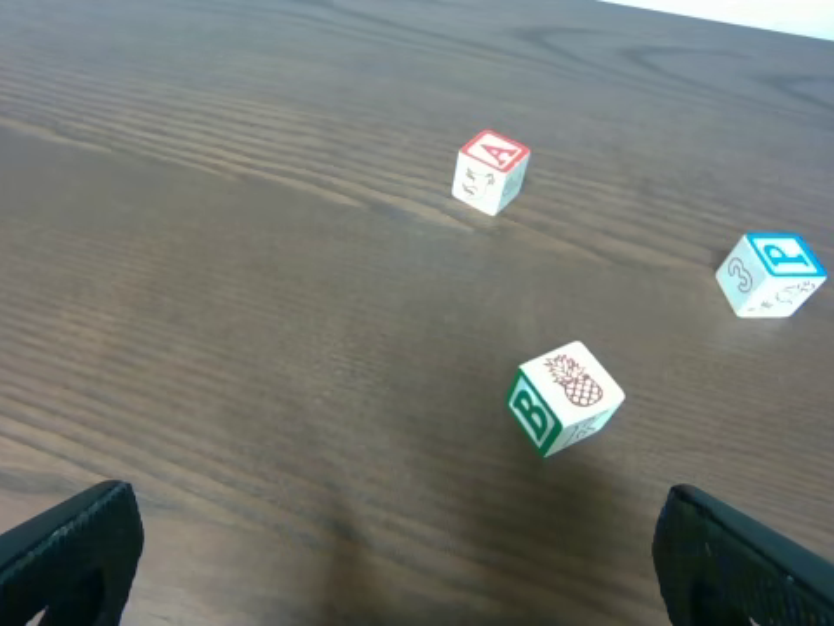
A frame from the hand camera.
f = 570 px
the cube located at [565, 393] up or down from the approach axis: Down.
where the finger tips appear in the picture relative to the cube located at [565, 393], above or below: Below.
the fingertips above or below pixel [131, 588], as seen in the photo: Above.
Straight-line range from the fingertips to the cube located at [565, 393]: 13.3 cm.
